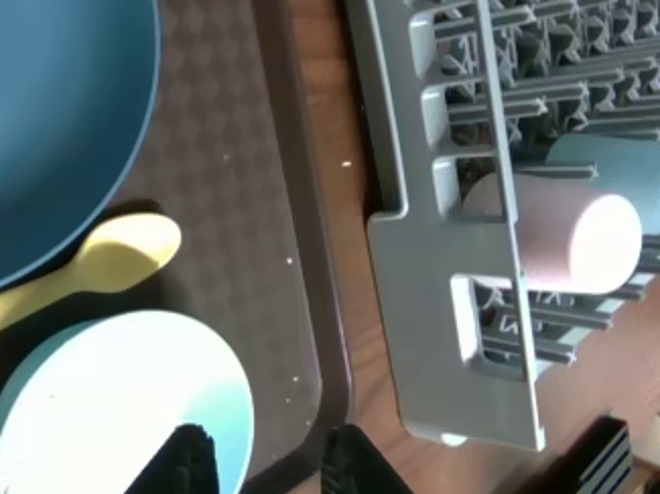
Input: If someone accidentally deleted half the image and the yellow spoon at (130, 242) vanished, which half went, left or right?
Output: left
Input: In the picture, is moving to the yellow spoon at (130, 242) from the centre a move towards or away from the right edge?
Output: away from
